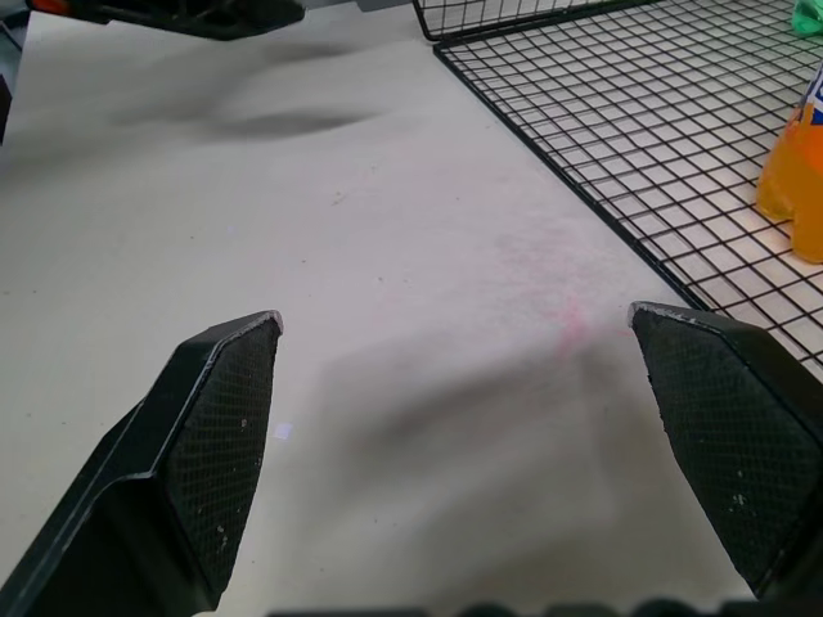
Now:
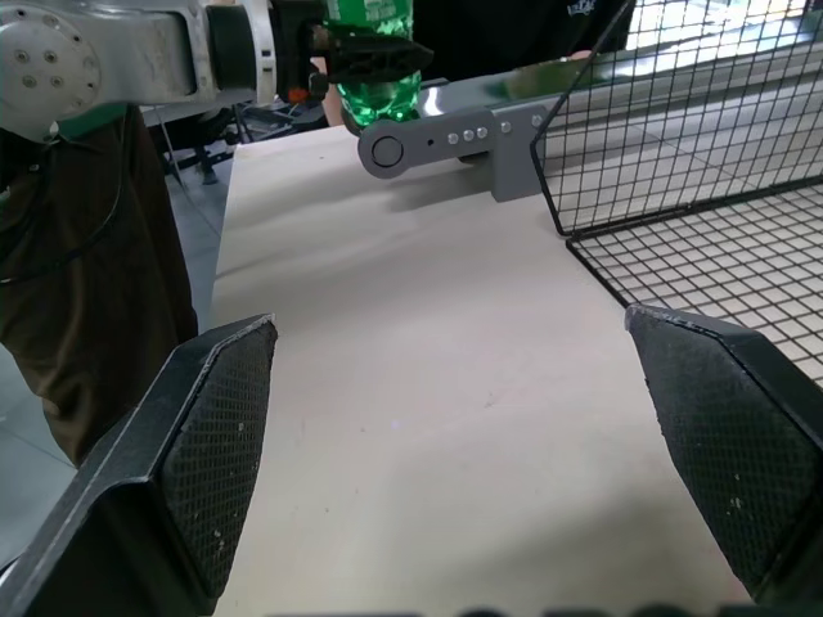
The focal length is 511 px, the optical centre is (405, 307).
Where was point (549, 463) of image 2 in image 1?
[388, 251]
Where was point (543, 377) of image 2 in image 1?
[391, 173]
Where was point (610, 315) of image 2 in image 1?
[470, 114]
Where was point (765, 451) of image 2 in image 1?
on the gripper
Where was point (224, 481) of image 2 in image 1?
on the gripper
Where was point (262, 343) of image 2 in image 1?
on the gripper
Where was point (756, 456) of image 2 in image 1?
on the gripper
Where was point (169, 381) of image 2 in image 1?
on the gripper
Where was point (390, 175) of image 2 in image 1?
out of view
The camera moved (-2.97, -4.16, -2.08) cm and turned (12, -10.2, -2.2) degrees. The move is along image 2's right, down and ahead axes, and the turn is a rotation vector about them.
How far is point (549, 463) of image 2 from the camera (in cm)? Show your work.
In image 1: (388, 251)
Lens distortion: small
Without the rotation = (388, 251) rotated by (-12, 10.2, 2.2) degrees = (480, 360)
Shift in y = 360 - 463 = -103 px
Pixels from centre = 360 - 307 = 53 px
Depth = (focal length * move down - pixels from centre * move ahead) / shift = (511 * (-4.16) - 53 * (-2.08)) / (-103) = (-2125.76 - (-110.24)) / (-103) = -2015.52 / (-103) = 19.6 cm
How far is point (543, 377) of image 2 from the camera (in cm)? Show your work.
In image 1: (391, 173)
Lens distortion: small
Without the rotation = (391, 173) rotated by (-12, 10.2, 2.2) degrees = (485, 284)
Shift in y = 284 - 377 = -93 px
Pixels from centre = 284 - 307 = -23 px
Depth = (focal length * move down - pixels from centre * move ahead) / shift = (511 * (-4.16) - (-23) * (-2.08)) / (-93) = (-2125.76 - 47.84) / (-93) = -2173.6 / (-93) = 23.4 cm
